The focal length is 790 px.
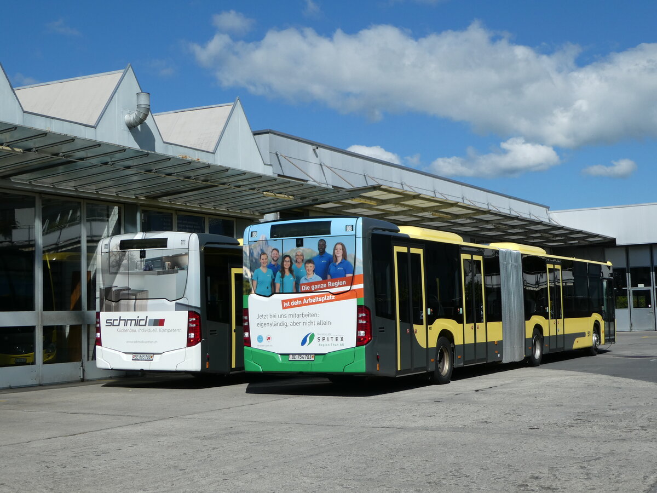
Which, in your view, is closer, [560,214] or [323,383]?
[323,383]

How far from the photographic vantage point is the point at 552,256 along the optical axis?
21562mm

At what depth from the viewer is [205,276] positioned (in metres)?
15.3

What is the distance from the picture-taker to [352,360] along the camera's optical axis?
13.0m

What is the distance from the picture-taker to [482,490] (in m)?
6.07

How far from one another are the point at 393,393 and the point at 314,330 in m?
1.94

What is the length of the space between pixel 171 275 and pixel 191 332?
1.17m

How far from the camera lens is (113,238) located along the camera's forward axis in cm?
1559

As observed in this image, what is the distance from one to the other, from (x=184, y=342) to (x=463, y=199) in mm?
25669

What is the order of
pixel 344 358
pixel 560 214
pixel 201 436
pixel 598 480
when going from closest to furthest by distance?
pixel 598 480 < pixel 201 436 < pixel 344 358 < pixel 560 214

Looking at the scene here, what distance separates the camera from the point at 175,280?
15047mm

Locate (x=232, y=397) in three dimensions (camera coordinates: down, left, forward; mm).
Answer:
(2628, 1664, 13750)

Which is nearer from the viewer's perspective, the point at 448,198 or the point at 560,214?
the point at 448,198

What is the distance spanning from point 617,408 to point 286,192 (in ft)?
39.6

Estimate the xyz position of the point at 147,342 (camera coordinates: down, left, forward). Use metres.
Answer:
(1.83, 3.46, 15.09)

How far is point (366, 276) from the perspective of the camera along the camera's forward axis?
13055mm

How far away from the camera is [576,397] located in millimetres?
12172

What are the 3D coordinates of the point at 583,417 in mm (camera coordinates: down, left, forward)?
(2156, -3211, 9945)

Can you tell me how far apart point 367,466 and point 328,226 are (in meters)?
6.78

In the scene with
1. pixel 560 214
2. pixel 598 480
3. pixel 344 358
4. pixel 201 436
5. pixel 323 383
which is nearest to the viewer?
pixel 598 480

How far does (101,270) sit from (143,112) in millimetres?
5534

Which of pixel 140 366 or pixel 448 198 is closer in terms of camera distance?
pixel 140 366

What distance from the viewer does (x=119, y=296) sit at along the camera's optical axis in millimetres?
15430
